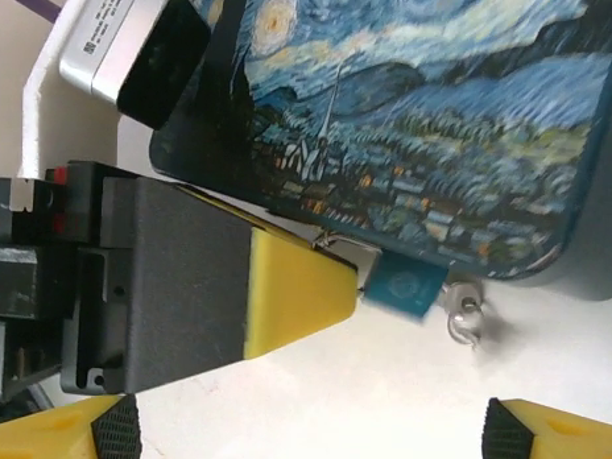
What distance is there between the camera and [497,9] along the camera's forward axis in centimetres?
11.9

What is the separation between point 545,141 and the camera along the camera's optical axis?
0.107m

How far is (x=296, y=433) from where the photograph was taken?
0.764ft

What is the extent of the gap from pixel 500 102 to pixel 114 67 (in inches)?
4.42

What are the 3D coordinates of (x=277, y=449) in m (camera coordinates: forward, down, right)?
(0.239, 0.102, -0.013)

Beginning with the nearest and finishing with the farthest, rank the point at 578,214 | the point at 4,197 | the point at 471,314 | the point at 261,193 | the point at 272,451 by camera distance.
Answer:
1. the point at 578,214
2. the point at 4,197
3. the point at 261,193
4. the point at 471,314
5. the point at 272,451

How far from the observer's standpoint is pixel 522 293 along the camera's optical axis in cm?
17.8

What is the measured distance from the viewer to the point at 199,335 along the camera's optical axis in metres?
0.137

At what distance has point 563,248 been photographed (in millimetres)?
101

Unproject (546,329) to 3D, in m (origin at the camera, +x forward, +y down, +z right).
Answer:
(0.171, 0.033, 0.080)

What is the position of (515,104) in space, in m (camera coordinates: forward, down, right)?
(0.112, -0.027, 0.045)

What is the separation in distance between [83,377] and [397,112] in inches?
4.47

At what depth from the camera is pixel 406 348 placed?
8.02 inches

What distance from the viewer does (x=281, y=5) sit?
0.174 metres

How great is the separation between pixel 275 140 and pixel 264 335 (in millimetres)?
62

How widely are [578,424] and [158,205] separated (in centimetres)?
10.7

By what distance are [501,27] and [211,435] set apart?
9.36 inches

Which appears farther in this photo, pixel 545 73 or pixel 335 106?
pixel 335 106

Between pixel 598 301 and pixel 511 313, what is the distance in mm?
29

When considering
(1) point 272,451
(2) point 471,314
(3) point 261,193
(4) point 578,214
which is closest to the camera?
(4) point 578,214

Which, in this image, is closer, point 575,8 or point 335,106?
point 575,8

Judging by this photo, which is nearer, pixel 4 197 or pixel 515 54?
pixel 515 54

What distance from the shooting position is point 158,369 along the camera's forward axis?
0.137 metres
